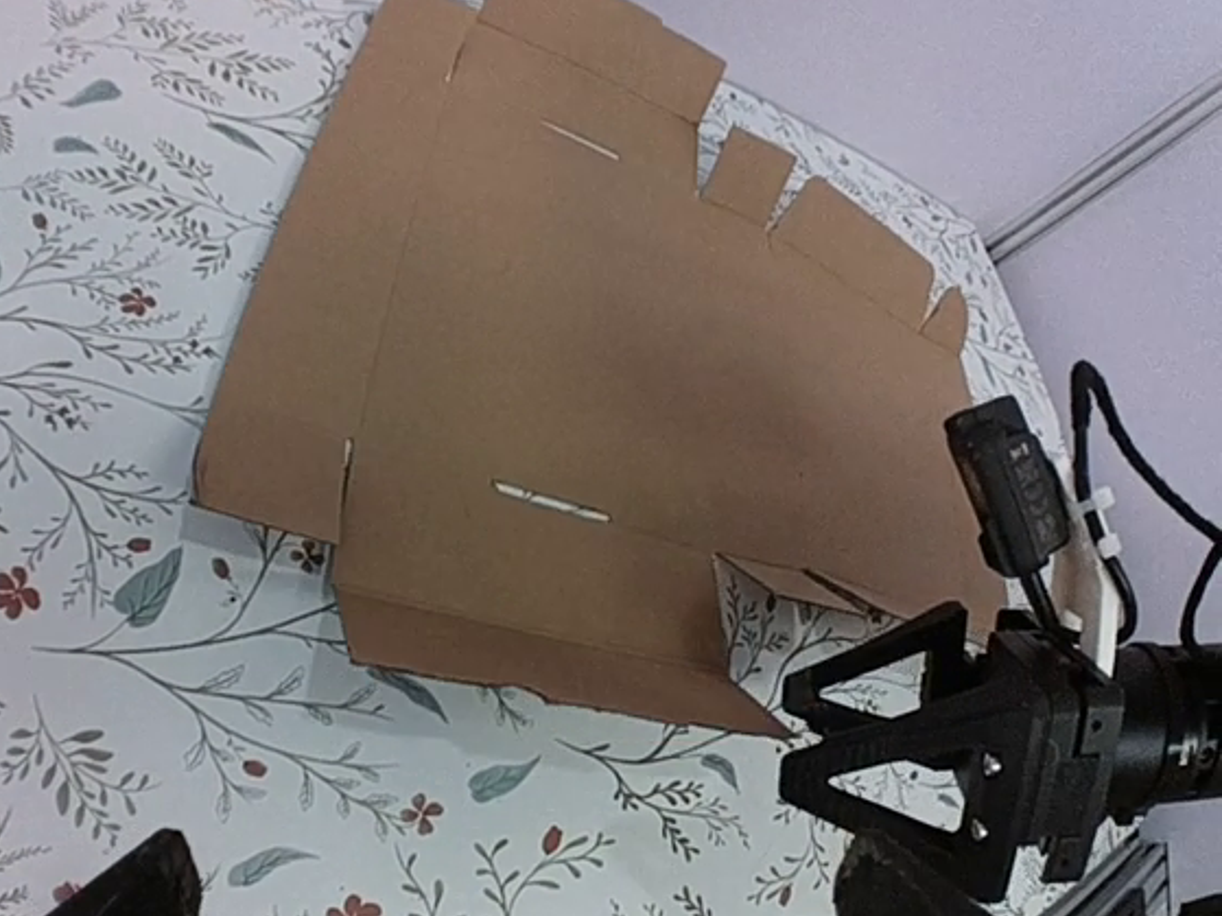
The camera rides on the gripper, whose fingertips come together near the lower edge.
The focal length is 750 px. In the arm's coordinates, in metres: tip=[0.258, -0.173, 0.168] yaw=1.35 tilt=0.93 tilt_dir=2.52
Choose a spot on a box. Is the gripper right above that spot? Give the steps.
Box: at (506, 307)
Spot straight below the gripper: (289, 823)
Error right in the picture ≈ 0.079 m
Error up in the picture ≈ 0.236 m
Picture right, in the arm's axes = (cos(yaw), sin(yaw)) = (cos(1.35), sin(1.35)) = (0.219, 0.976)
Picture up, in the arm's axes = (-sin(yaw), cos(yaw)) = (-0.976, 0.219)
Move = error right × picture right + error up × picture up = 0.079 × (0.219, 0.976) + 0.236 × (-0.976, 0.219) = (-0.213, 0.129) m
Target = tip + move = (0.258, -0.173) + (-0.213, 0.129) = (0.045, -0.044) m
Length of the move = √((-0.213)² + 0.129²) = 0.249 m
Lined up (within 0.02 m)? 0.249 ≥ 0.02, so no
